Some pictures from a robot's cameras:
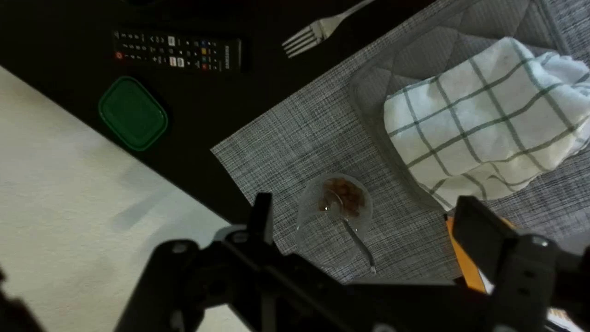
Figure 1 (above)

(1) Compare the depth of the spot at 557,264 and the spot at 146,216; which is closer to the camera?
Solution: The spot at 557,264
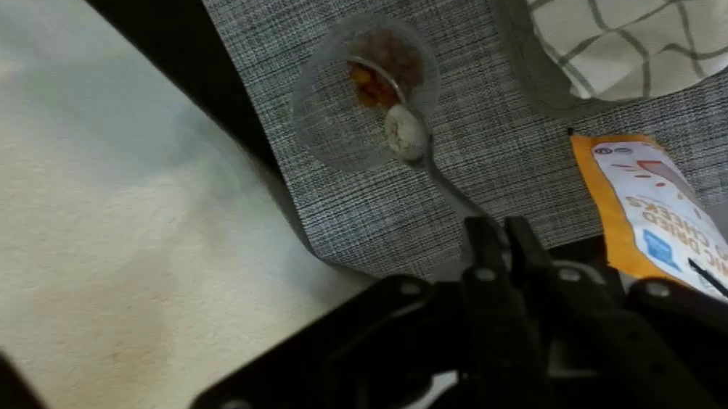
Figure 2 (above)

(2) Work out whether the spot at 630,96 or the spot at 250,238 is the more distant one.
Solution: The spot at 250,238
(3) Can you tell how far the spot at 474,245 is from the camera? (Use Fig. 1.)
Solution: Approx. 5.6 in
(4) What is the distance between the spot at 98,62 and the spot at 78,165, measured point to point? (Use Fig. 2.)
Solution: Approx. 4.2 in
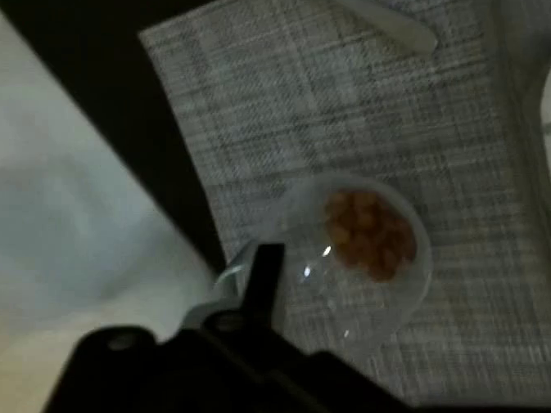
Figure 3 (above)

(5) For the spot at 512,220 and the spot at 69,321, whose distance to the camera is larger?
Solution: The spot at 69,321
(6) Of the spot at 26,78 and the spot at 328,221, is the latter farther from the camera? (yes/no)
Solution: No
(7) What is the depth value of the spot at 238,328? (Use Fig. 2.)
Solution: Approx. 14.2 in
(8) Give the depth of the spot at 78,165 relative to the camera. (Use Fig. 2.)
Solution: Approx. 13.6 in
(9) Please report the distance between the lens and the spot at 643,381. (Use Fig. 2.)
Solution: Approx. 3.3 in
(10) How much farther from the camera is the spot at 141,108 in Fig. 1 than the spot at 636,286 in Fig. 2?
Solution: 13.9 in
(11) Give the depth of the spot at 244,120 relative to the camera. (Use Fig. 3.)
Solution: Approx. 14.1 in
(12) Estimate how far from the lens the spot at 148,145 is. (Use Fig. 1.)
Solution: Approx. 19.4 in
